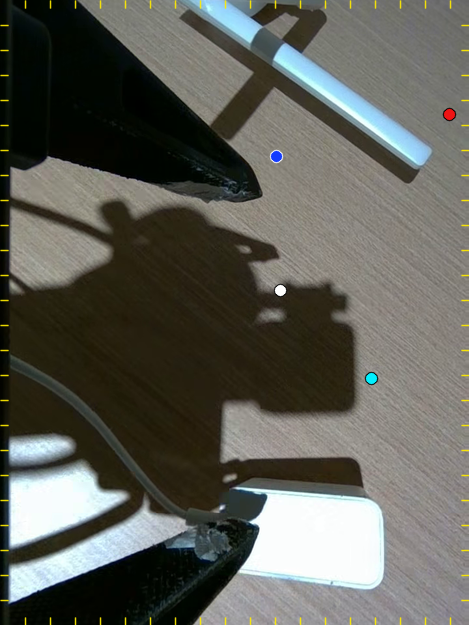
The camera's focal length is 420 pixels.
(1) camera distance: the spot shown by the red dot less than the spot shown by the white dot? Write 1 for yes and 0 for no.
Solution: 0
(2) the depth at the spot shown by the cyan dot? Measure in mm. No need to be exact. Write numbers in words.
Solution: two hundred thirteen millimetres
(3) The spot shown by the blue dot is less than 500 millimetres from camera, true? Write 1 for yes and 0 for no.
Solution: 1
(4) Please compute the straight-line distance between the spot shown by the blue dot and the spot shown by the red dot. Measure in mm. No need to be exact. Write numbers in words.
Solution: one hundred twenty-five millimetres
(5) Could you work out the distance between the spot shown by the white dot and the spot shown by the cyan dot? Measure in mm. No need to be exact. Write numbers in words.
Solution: sixty-four millimetres
